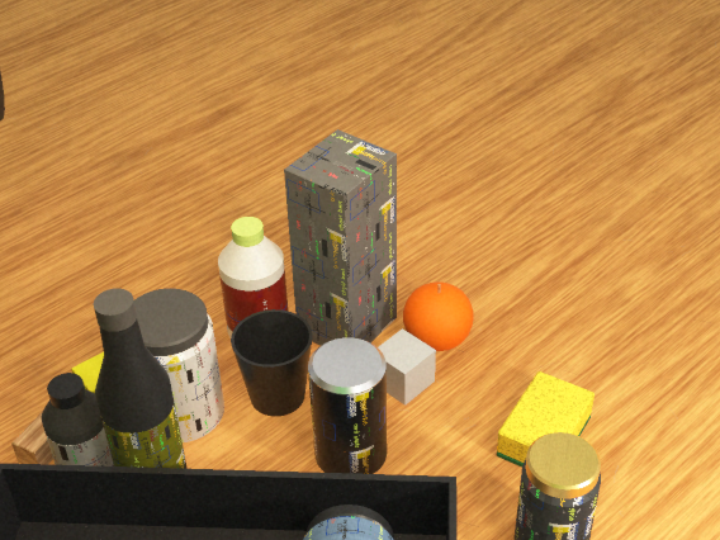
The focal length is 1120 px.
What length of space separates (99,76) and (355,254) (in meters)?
0.658

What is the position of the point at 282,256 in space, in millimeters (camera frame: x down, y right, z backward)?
(-13, -76, -1092)

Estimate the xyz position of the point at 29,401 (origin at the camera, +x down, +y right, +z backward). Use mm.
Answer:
(127, -319, -1083)

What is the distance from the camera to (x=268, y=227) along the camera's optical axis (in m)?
1.276

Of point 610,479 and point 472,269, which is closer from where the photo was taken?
point 610,479

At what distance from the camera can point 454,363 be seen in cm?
110.9

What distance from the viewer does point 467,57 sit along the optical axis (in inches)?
60.92

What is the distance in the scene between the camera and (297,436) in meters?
1.042

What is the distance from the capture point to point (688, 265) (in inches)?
47.67

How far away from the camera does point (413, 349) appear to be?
3.491 ft

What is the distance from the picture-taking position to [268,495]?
3.048ft

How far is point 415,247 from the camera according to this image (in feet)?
4.079

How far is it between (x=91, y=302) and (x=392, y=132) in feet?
1.467

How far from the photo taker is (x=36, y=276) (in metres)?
1.220

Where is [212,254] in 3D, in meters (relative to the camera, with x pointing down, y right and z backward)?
(-0.018, -0.164, -1.243)

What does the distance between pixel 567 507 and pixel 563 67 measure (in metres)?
0.813

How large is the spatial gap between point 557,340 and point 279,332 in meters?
0.283

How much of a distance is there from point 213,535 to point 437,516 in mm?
193

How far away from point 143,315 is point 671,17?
0.991m
